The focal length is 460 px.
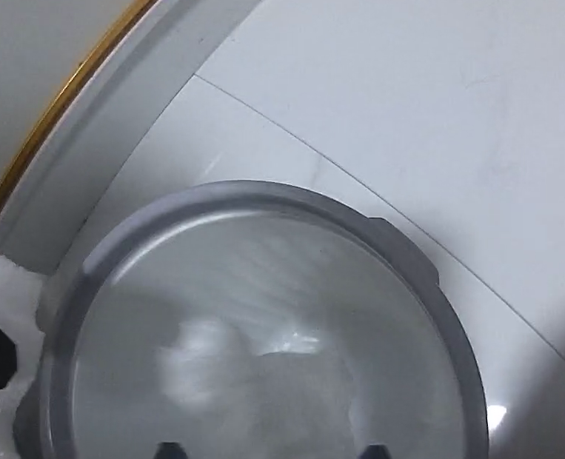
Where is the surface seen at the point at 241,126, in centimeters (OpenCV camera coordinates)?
(-4.2, -10.9, 47.2)

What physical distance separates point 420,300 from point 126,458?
0.165 metres

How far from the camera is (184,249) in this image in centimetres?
20.7

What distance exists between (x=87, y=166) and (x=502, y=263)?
1.413ft

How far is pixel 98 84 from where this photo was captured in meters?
0.423

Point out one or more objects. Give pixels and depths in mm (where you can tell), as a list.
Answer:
- bin [474,394]: 144 mm
- blurred tissue [263,409]

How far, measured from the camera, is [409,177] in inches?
15.70

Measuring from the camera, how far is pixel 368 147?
41.9 centimetres

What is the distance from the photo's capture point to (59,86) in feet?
1.313

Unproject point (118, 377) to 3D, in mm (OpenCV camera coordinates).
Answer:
(-84, 72, 211)

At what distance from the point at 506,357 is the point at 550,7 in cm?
37.1

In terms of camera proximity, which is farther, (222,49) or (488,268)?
(222,49)

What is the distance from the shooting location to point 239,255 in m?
0.202

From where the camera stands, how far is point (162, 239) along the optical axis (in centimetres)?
20.6

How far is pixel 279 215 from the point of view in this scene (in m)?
0.188

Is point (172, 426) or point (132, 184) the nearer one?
point (172, 426)

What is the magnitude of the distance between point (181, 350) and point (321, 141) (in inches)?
10.99

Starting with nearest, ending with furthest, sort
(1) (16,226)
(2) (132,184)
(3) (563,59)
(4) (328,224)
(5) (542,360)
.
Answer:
(4) (328,224)
(5) (542,360)
(3) (563,59)
(1) (16,226)
(2) (132,184)
